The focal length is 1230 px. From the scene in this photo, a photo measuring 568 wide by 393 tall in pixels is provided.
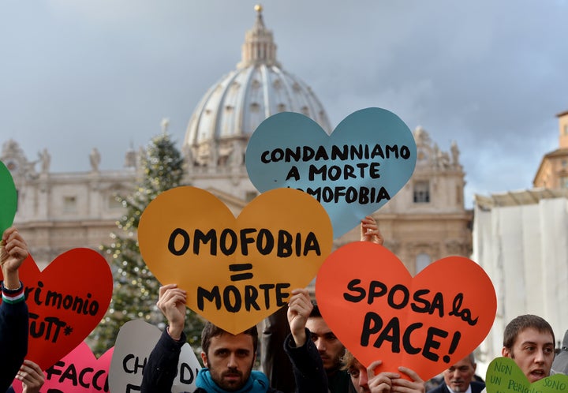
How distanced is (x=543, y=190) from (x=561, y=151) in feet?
109

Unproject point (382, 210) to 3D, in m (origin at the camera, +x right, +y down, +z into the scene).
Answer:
(5.27, 0.74, 65.81)

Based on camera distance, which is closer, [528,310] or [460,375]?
[460,375]

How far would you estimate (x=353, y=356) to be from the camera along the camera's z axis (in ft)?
18.3

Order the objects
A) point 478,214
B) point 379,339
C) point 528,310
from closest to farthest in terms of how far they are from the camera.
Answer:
point 379,339 → point 528,310 → point 478,214

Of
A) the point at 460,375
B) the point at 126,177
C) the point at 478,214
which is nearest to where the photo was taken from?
the point at 460,375

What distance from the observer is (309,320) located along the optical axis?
19.0ft

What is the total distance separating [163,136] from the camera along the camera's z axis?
107ft

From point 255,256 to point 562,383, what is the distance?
4.66 ft

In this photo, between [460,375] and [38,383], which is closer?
[38,383]

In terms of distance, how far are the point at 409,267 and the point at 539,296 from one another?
3929cm

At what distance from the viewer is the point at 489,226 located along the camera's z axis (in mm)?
32438

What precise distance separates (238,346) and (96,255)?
0.94 metres

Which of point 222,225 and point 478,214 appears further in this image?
point 478,214

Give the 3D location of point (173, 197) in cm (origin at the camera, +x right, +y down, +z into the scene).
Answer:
(-49, 1, 541)

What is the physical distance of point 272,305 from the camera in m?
5.32

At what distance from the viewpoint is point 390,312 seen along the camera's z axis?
5.09 metres

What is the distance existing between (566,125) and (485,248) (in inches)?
1378

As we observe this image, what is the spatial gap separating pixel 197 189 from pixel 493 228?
1023 inches

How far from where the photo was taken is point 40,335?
18.6 feet

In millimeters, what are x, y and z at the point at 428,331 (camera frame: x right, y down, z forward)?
(598, 556, 5066)

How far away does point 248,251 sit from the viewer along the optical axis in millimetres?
5398

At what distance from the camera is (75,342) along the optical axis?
5.76 metres
